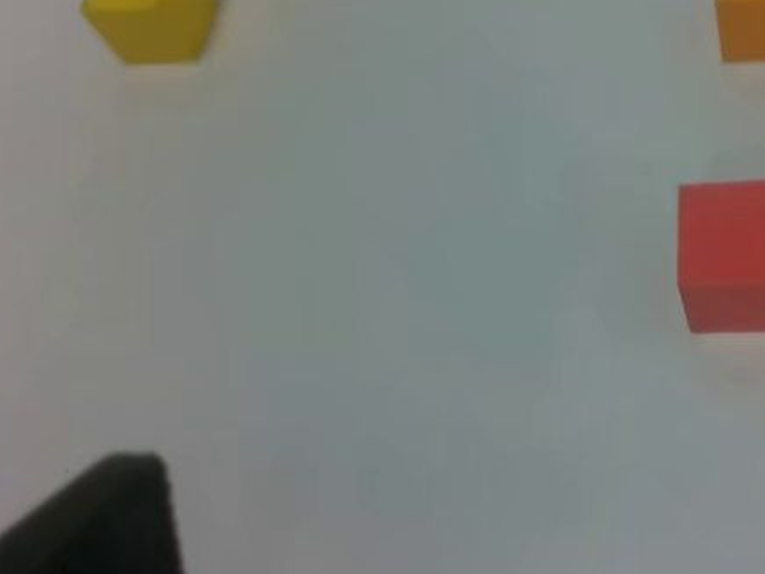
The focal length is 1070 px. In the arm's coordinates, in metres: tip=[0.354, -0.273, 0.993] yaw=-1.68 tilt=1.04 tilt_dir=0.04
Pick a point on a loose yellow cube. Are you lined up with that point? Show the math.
Loose yellow cube: at (149, 6)
Where the gripper would land if it went straight down: below the picture
Error right in the picture ≈ -0.214 m
Error up in the picture ≈ 0.325 m
Picture right, in the arm's axes = (cos(yaw), sin(yaw)) = (cos(-1.68), sin(-1.68)) = (-0.109, -0.994)
Picture up, in the arm's axes = (-sin(yaw), cos(yaw)) = (0.994, -0.109)
Move = error right × picture right + error up × picture up = -0.214 × (-0.109, -0.994) + 0.325 × (0.994, -0.109) = (0.346, 0.177) m
Target = tip + move = (0.354, -0.273) + (0.346, 0.177) = (0.700, -0.096) m
Distance to move = √(0.346² + 0.177²) = 0.389 m
Lined up (within 0.02 m)? 0.389 ≥ 0.02, so no
